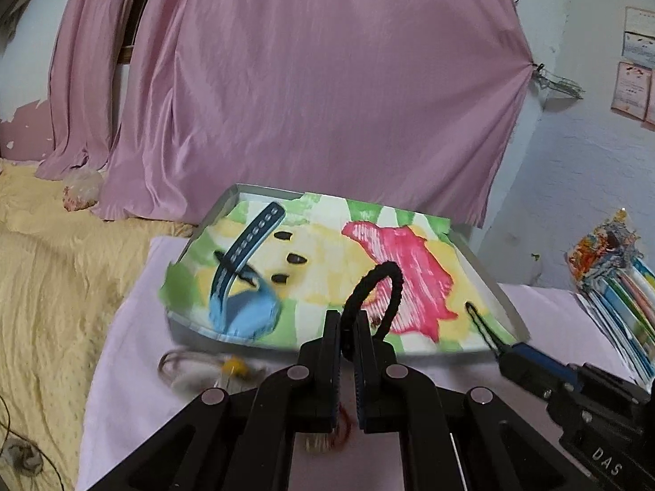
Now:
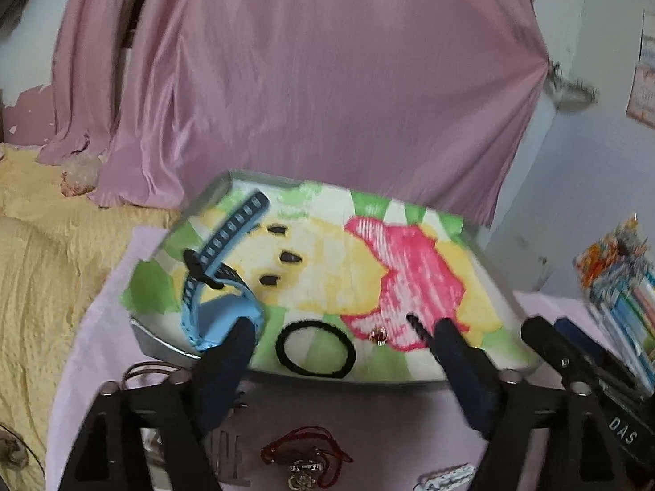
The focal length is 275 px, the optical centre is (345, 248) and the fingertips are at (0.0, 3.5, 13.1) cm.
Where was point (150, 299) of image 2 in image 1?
[181, 296]
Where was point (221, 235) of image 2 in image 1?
[247, 238]
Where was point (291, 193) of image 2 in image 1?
[293, 203]
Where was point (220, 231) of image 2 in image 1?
[245, 235]
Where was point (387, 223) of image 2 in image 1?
[380, 226]
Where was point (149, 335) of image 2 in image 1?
[183, 325]
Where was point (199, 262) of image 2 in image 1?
[230, 261]
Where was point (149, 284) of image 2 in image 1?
[180, 283]
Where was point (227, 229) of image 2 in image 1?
[252, 233]
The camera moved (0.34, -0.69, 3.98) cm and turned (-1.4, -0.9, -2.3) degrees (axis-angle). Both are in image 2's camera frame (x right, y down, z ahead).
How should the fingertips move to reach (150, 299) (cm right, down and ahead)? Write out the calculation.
Match in image 1: (181, 296)
Lens distortion: too large to triangulate
Depth ~ 14.5 cm
Right of the camera ~ -12.8 cm
Down from the camera ~ 3.3 cm
Offset = (right, down, depth) - fingertips = (-12.8, 3.3, 14.5) - (0.0, 3.5, 13.1) = (-12.8, -0.2, 1.4) cm
Between the fingers? no
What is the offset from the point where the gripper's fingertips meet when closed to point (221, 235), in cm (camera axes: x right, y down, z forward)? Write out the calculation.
Match in image 1: (247, 238)
Lens distortion: too large to triangulate
Depth ~ 13.0 cm
Right of the camera ~ -6.3 cm
Down from the camera ~ -0.7 cm
Offset = (right, down, depth) - fingertips = (-6.3, -0.7, 13.0) - (0.0, 3.5, 13.1) = (-6.3, -4.2, -0.1) cm
Between the fingers? no
